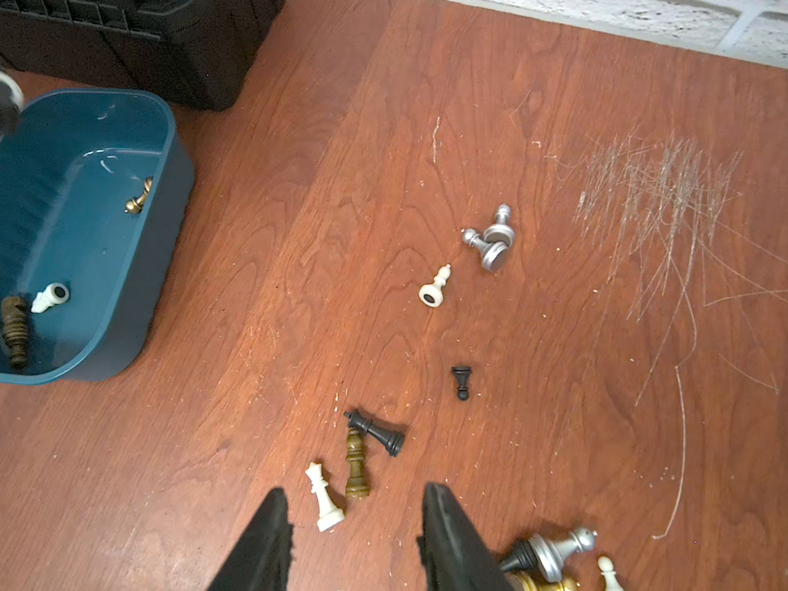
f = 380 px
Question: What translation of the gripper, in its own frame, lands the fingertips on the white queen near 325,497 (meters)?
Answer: 0.027 left / 0.151 down / 0.117 forward

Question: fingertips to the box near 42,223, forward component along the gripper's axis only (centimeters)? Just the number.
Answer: 29.2

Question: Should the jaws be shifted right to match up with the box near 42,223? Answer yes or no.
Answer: no

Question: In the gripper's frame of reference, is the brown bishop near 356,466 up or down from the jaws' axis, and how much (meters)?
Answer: 0.137 down

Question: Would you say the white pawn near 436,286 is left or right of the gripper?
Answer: right

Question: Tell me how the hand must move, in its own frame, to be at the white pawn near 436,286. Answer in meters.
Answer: 0.058 right / 0.046 down / 0.220 forward

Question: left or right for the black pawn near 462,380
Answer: right

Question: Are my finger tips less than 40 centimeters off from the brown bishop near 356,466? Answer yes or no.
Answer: yes

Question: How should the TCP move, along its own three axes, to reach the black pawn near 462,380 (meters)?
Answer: 0.074 right / 0.096 down / 0.170 forward

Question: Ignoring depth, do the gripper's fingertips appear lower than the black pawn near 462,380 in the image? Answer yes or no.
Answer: yes

